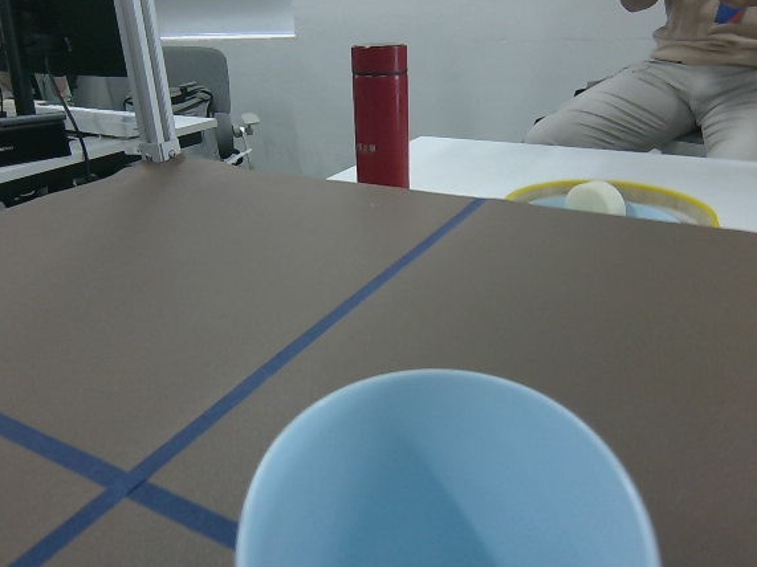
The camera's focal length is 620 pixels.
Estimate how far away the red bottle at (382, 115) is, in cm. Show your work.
Actual size ≈ 6.1 cm
Edges: (355, 117), (408, 115)
Size in the image = √((408 − 355)² + (117 − 115)²) = 53 px
Distance from the camera = focal length × actual size / size in the image = 620 × 6.1 / 53 = 71.4 cm
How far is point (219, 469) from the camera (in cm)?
25.3
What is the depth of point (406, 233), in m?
0.49
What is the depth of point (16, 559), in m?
0.21
